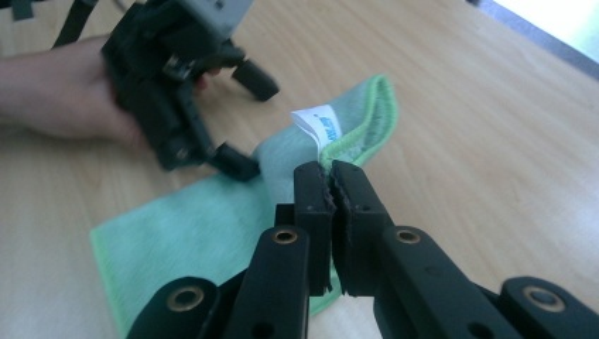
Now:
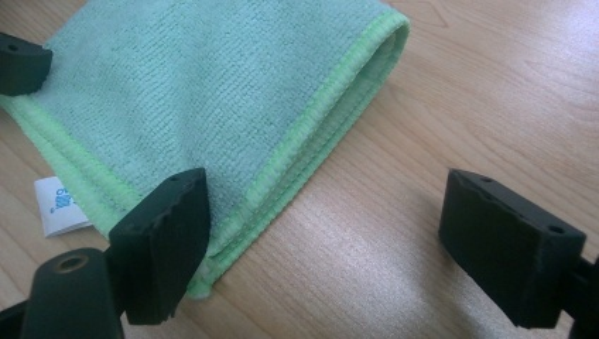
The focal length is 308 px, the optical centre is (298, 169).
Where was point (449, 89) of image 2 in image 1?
[511, 241]
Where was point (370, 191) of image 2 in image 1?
hidden
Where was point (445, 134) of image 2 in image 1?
[502, 266]
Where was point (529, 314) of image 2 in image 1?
on the gripper
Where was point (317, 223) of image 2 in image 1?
hidden
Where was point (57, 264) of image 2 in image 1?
on the gripper
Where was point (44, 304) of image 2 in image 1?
on the gripper
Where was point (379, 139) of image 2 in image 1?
[466, 254]
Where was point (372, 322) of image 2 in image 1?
out of view
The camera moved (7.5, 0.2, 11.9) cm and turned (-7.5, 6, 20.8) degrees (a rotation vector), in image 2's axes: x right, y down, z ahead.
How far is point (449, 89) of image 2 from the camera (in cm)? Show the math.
In image 1: (511, 241)
Lens distortion: small
Corrected for the turn = (511, 241) rotated by (7.5, -6, -20.8) degrees = (470, 129)
Shift in y = 129 - 89 = 40 px
Pixels from centre = 129 - 169 = -40 px
Depth = (focal length · move down - pixels from centre · move ahead) / shift = (308 · 0.2 - (-40) · 11.9) / 40 = (61.6 - (-476)) / 40 = 537.6 / 40 = 13.4 cm
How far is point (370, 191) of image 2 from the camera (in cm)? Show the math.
In image 1: hidden, so can't triangulate
Depth ≈ 10.9 cm
